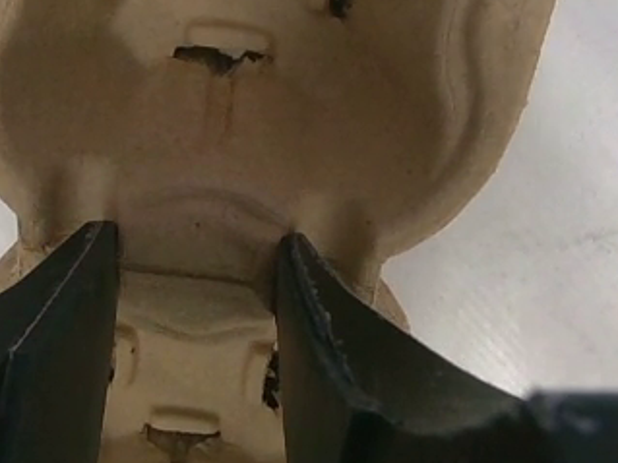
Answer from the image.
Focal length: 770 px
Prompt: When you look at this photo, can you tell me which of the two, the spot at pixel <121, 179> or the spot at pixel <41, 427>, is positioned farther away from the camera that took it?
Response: the spot at pixel <121, 179>

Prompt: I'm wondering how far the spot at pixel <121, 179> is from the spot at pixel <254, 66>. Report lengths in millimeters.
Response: 39 mm

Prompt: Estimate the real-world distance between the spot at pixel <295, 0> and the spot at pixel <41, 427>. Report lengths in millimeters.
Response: 109 mm

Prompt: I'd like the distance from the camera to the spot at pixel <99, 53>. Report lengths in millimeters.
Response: 152 mm

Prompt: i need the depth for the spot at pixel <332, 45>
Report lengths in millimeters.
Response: 165 mm

